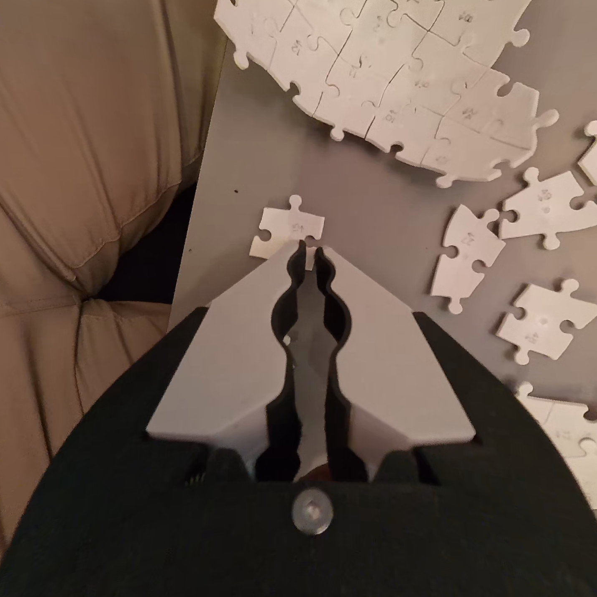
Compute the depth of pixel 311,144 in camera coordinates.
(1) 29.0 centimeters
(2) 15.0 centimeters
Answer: (2) 15.0 centimeters
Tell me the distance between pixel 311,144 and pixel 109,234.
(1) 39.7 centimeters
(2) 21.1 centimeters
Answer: (2) 21.1 centimeters
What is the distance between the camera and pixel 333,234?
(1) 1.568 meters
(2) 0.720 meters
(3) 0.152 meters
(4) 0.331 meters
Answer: (3) 0.152 meters
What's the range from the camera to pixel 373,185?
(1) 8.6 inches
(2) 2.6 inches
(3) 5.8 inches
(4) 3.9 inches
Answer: (3) 5.8 inches
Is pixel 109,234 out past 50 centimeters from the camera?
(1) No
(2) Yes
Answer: (1) No
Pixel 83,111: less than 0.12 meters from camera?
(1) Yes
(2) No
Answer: (2) No
